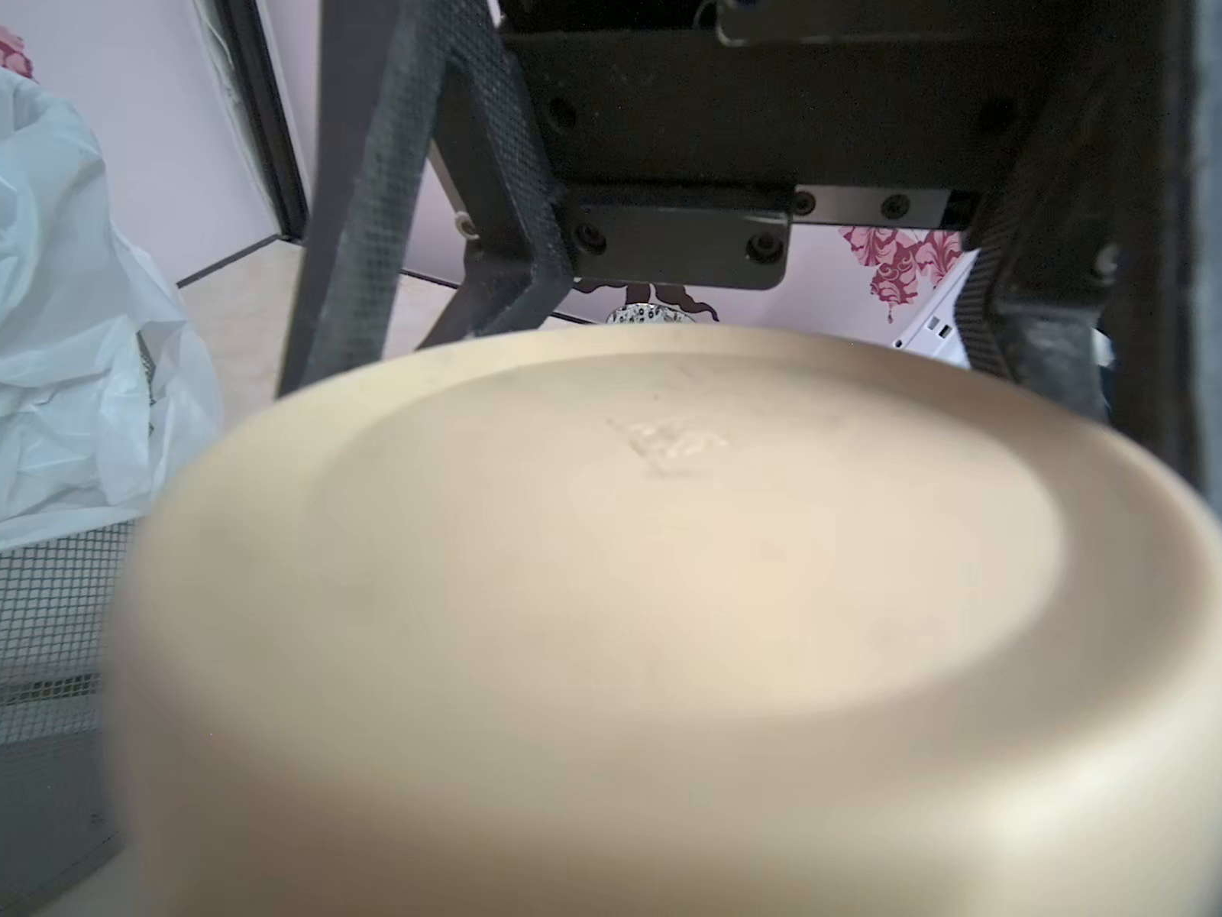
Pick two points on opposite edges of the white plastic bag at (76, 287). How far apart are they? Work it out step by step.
Real size: about 14.2 cm
Edges: (76, 113), (76, 532)
Size in the image = 532 - 113 = 419 px
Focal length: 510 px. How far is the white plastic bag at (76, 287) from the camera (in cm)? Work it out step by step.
Distance from the camera = focal length * real size / size in the image = 510 * 14.2 / 419 = 17.3 cm
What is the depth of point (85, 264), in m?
0.168
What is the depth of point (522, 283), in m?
0.107
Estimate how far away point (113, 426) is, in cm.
17.0
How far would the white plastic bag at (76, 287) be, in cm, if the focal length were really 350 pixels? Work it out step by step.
Distance from the camera = focal length * real size / size in the image = 350 * 14.2 / 419 = 11.9 cm
